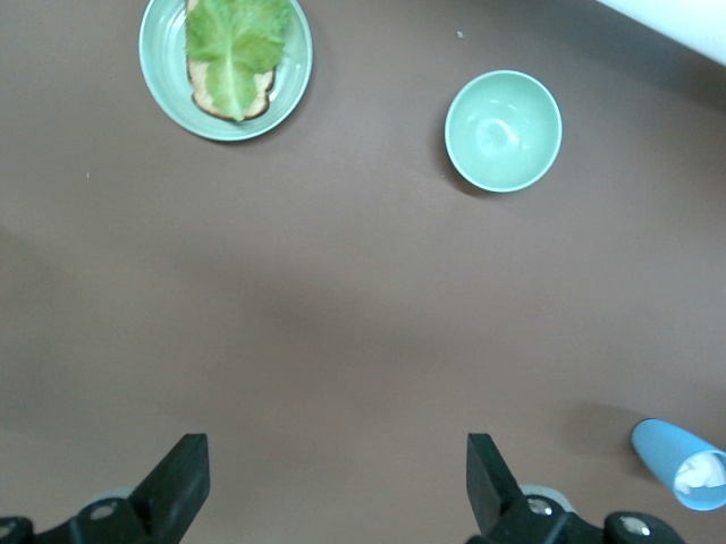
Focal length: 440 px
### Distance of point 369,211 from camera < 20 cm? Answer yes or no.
No.

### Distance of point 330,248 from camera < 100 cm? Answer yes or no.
Yes.

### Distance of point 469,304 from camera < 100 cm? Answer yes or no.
Yes.

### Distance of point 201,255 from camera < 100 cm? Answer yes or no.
Yes.

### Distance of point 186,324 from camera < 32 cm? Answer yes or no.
No.

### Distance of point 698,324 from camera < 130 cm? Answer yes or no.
Yes.

